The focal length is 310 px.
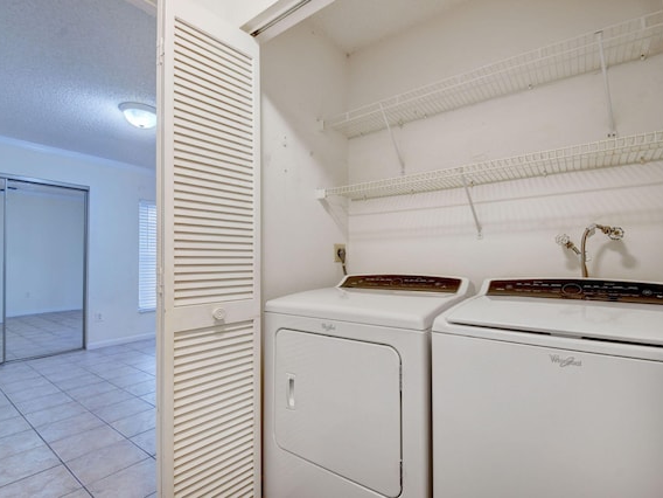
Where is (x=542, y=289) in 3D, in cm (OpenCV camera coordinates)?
(88, 17, 126)

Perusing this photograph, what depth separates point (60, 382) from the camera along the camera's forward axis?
3.29 meters

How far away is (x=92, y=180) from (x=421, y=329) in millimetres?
5378

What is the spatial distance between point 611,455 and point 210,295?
135cm

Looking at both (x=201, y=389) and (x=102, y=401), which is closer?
(x=201, y=389)

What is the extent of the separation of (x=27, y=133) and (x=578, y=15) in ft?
17.7

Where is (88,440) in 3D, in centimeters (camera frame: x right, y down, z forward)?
(-170, 134, 225)

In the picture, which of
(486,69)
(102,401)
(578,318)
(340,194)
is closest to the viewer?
(578,318)

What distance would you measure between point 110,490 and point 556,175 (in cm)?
291

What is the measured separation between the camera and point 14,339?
4.73 metres

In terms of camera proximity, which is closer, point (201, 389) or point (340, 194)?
point (201, 389)

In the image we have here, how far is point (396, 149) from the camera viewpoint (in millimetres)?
2003

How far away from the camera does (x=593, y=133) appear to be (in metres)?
1.41

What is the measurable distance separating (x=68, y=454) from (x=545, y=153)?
3256 mm

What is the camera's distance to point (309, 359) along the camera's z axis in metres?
1.32

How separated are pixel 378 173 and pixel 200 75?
1.24m

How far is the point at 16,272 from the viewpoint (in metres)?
6.09

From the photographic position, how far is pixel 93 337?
4.51 m

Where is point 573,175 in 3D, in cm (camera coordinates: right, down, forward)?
(117, -35, 145)

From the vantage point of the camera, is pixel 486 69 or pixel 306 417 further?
pixel 486 69

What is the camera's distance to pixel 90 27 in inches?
83.6

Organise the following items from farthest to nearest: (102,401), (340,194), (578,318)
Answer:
1. (102,401)
2. (340,194)
3. (578,318)

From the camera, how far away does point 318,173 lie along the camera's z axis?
2016mm
